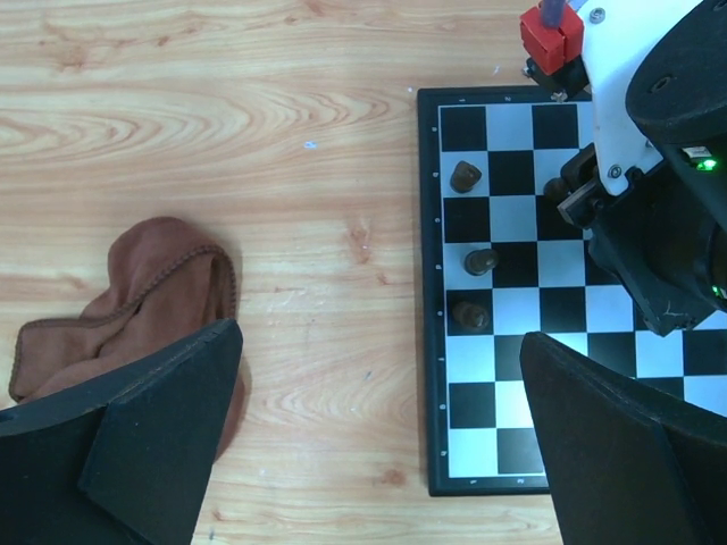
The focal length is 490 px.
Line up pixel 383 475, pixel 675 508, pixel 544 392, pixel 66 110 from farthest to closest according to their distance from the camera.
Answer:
pixel 66 110 > pixel 383 475 > pixel 544 392 > pixel 675 508

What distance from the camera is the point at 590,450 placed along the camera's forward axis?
9.7 cm

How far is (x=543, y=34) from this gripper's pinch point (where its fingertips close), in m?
0.123

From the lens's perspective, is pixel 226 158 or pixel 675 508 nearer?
pixel 675 508

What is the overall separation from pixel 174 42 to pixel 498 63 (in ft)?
0.785

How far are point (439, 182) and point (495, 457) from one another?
7.52 inches

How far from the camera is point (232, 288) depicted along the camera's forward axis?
34.9 cm

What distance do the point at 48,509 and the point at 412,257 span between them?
299mm

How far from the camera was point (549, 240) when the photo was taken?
33.0cm

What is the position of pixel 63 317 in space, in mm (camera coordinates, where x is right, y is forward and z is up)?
(-221, 365, -33)

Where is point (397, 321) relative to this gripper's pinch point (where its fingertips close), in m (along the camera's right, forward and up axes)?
(0.019, 0.202, -0.015)

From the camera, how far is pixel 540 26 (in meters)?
0.174

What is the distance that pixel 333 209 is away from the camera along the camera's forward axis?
0.356 meters

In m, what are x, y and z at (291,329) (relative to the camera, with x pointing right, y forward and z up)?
(-0.052, 0.355, -0.041)

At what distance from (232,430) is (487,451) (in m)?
0.178

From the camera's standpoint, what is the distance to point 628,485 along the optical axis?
0.268 feet

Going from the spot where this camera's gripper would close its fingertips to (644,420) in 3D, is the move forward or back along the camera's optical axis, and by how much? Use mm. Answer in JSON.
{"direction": "back", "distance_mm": 71}

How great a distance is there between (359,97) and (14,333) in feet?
1.011

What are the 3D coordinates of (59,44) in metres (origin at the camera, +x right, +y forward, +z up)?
(-0.227, 0.373, 0.170)

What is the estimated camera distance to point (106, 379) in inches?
3.82

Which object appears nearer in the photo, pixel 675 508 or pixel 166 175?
pixel 675 508

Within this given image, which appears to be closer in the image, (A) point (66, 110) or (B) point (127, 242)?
(B) point (127, 242)

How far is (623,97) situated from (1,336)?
0.425 m

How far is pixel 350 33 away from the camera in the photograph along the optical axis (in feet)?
1.182

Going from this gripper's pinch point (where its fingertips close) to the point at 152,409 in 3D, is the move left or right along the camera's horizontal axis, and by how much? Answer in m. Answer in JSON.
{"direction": "left", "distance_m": 0.046}

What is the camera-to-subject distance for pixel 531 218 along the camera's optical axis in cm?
33.1

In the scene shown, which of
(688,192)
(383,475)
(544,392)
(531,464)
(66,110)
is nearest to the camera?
(544,392)
